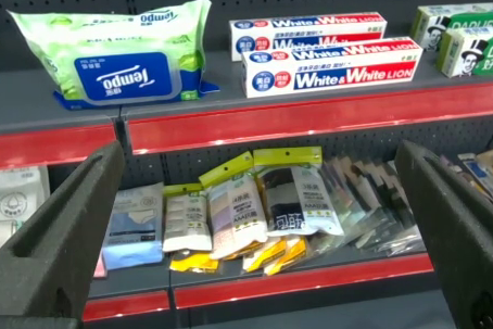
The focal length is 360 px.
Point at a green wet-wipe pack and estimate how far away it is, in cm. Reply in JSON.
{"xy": [121, 59], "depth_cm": 36.8}
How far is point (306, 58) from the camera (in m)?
0.40
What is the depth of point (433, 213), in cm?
10.2
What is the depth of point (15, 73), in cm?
49.3
